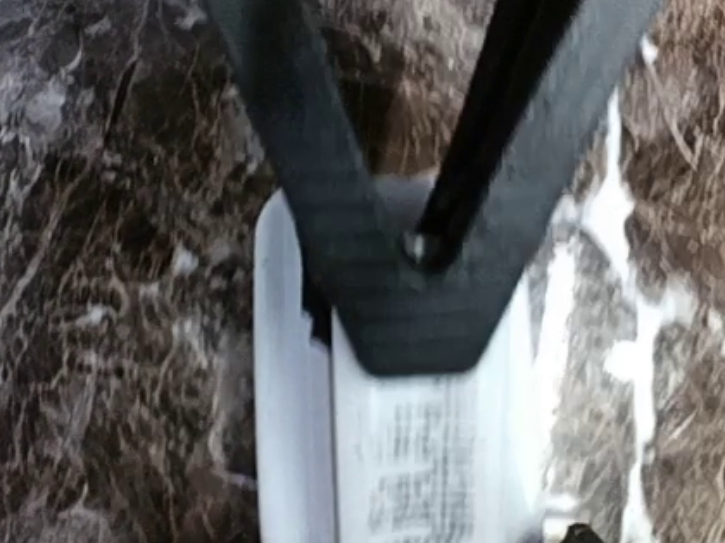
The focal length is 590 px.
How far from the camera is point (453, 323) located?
0.072 metres

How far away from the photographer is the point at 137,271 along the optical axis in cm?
11.3

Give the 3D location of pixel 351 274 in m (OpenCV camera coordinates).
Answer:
(-0.001, 0.000, 0.069)

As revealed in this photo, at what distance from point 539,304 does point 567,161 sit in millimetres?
61

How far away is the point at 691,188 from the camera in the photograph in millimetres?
134

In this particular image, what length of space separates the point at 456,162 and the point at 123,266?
70 mm

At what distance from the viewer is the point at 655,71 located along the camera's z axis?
143mm

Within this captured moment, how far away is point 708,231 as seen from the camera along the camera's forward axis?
13.1 centimetres

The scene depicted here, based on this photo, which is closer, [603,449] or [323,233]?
[323,233]

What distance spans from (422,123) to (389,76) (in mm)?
14

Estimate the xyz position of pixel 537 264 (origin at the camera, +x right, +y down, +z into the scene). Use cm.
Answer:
(3.7, -0.1, 12.3)

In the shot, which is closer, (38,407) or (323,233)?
(323,233)

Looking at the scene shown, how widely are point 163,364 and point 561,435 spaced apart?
80 millimetres

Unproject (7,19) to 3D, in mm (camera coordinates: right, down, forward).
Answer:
(-93, -63, 125)

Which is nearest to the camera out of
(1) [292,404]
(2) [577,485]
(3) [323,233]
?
(3) [323,233]

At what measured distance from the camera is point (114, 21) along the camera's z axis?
0.419 ft

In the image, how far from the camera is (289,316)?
97 mm

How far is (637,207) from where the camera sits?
5.13 inches

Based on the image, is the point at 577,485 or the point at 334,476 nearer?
the point at 334,476

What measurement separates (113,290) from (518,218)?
8.1 centimetres

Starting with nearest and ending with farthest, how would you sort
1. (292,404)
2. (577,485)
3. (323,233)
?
(323,233)
(292,404)
(577,485)

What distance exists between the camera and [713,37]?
15.2 centimetres
